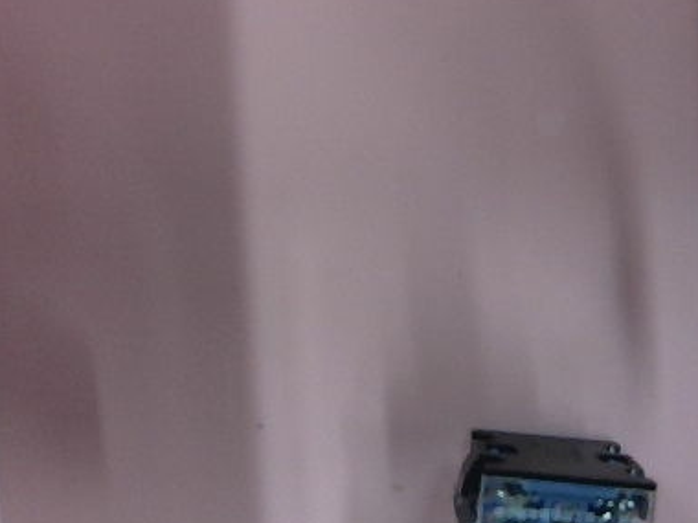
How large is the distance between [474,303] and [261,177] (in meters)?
0.051

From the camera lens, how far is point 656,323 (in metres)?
0.176

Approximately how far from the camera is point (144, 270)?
0.181m

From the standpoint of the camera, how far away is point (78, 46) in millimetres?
177

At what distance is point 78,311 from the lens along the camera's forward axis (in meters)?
0.183

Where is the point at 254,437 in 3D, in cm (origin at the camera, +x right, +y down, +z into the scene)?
(-2.0, 3.7, 18.4)

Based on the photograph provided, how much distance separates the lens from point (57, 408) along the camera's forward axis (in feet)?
0.608

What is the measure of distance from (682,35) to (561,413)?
3.25 inches

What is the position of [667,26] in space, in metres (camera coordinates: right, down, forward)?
(0.065, -0.048, 0.168)

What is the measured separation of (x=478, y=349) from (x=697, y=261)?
0.162 ft

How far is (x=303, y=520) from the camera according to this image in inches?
7.31

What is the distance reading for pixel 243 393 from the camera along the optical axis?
0.183m

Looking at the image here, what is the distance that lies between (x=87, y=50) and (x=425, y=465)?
0.111 meters

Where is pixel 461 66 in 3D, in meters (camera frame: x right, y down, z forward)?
(0.023, -0.040, 0.172)

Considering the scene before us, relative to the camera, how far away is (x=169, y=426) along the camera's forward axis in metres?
0.185

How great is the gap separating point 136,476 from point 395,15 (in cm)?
11.1

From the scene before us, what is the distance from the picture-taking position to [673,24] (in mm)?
168

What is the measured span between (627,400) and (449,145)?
0.066 metres
